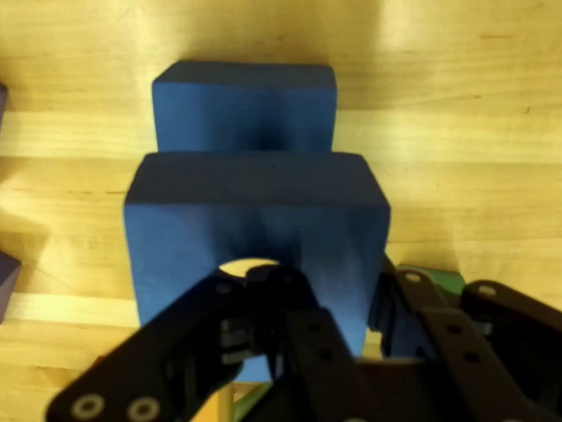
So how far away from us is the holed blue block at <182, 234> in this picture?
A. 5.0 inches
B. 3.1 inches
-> A. 5.0 inches
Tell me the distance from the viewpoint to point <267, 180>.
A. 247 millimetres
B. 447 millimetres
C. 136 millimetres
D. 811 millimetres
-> C. 136 millimetres
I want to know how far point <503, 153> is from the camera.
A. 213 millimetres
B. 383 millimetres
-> A. 213 millimetres
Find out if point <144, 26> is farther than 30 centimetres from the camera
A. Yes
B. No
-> B. No
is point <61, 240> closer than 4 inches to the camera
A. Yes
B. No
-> B. No
